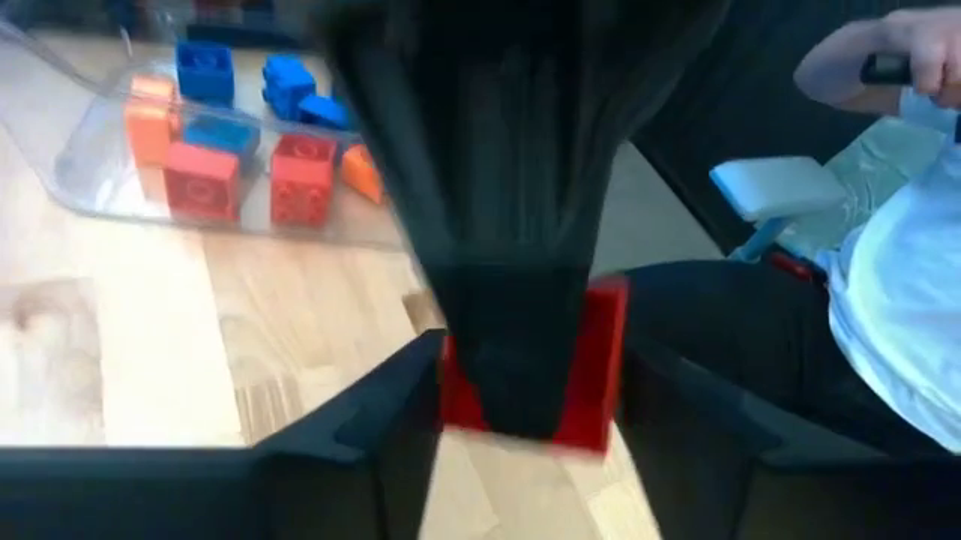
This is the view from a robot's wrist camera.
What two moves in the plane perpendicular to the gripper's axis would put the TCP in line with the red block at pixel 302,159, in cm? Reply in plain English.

To center the red block at pixel 302,159 on the tool axis, the gripper moves 12cm left and 2cm up.

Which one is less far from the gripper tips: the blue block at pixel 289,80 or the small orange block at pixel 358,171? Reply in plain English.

Go with the small orange block.

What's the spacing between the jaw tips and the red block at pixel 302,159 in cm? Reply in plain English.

roughly 23cm

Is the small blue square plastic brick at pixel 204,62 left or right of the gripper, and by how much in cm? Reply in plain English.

Probably 18cm left.

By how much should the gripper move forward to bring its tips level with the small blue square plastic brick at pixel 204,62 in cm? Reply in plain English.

The small blue square plastic brick at pixel 204,62 is 23cm ahead.

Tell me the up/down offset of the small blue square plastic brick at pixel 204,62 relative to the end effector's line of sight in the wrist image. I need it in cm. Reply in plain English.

8cm up in the wrist view.

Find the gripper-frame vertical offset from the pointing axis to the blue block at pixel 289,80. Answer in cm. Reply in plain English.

The up/down move of the end effector in its own frame that lines it up with the blue block at pixel 289,80 is 7cm up.

